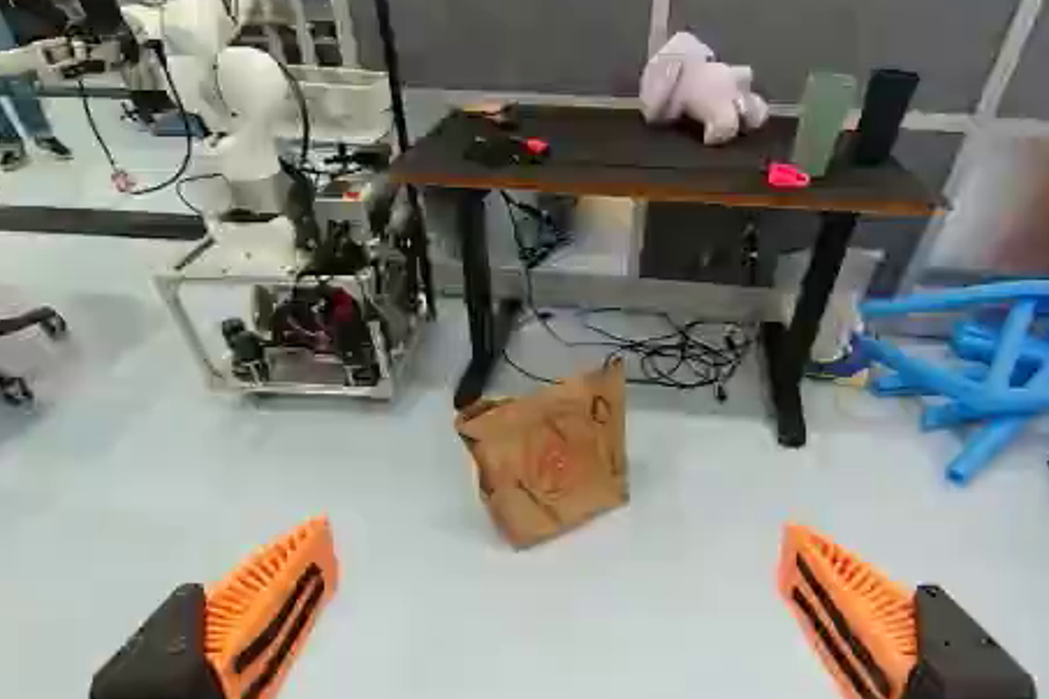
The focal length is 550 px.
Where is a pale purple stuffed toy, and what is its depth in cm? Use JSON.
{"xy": [702, 89], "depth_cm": 126.1}
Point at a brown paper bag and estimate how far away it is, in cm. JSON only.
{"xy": [552, 464], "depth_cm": 117.0}
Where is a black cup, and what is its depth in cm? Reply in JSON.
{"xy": [881, 114], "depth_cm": 110.0}
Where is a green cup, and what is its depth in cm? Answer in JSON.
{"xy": [823, 123], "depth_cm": 103.8}
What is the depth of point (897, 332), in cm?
182.5
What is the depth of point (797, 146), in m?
1.10
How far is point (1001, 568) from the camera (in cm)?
118.0
